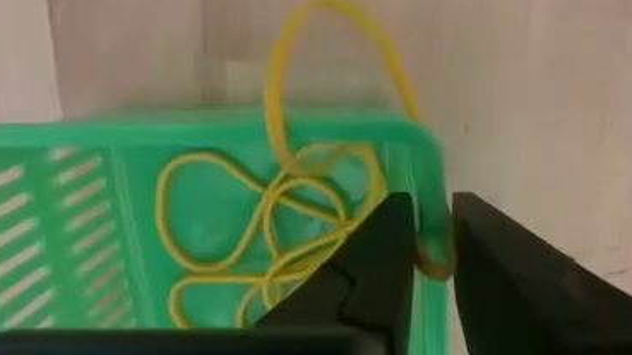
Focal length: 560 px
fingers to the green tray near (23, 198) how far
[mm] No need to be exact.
115 mm
